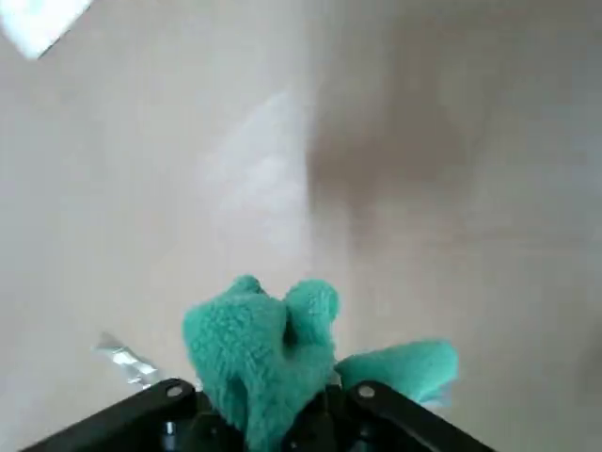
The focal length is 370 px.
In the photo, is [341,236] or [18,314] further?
[18,314]

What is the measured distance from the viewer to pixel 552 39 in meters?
0.26

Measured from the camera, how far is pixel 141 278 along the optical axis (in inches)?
14.35

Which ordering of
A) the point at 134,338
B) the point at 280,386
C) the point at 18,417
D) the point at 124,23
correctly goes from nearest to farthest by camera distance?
the point at 280,386 → the point at 124,23 → the point at 134,338 → the point at 18,417

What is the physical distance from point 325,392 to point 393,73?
245mm

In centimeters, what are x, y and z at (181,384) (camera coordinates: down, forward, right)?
(4.6, 10.8, -3.6)

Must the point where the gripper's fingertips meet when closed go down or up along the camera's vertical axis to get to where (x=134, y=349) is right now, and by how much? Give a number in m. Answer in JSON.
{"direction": "down", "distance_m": 0.080}

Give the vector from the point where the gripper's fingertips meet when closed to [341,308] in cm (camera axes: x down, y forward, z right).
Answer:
(2.5, 20.1, 4.7)

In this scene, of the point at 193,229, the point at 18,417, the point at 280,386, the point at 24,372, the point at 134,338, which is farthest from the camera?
the point at 18,417

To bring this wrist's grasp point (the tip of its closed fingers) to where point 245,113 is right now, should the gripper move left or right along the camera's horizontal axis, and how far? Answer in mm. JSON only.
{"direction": "left", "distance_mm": 38}

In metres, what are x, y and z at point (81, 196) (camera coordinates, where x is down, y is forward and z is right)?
(-0.032, 0.336, -0.205)

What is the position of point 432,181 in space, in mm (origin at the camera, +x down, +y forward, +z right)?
(-41, 303, 108)

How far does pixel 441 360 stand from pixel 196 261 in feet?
0.86

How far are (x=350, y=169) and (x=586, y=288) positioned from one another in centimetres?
24.1

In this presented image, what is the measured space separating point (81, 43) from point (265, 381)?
314 millimetres

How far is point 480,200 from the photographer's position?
0.30 m

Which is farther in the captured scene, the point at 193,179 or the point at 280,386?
the point at 193,179

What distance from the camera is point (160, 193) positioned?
0.33m

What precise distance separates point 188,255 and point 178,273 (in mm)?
24

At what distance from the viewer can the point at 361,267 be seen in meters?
0.34

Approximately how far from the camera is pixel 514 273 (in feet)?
1.07

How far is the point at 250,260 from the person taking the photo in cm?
34.6

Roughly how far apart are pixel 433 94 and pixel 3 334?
0.51 m

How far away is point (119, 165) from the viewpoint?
321mm

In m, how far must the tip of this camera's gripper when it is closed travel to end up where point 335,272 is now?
0.19

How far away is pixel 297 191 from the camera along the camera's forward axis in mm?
316

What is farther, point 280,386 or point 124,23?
point 124,23
